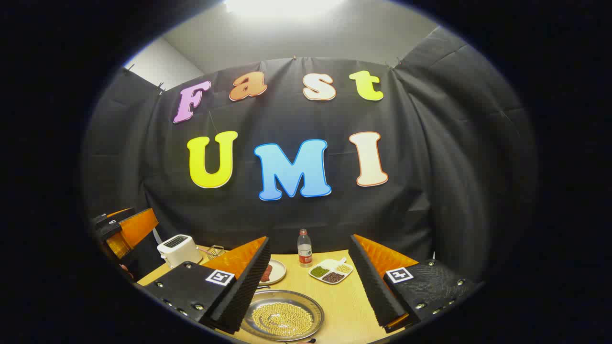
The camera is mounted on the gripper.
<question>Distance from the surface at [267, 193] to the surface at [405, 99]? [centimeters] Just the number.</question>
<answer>101.4</answer>
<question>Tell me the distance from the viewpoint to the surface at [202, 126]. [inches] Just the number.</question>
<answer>27.1</answer>
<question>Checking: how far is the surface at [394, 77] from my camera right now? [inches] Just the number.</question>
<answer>27.6</answer>
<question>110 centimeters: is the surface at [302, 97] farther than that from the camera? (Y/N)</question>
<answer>N</answer>
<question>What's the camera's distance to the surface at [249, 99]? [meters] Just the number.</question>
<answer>0.708</answer>
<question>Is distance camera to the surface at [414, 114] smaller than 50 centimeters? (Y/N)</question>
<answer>N</answer>
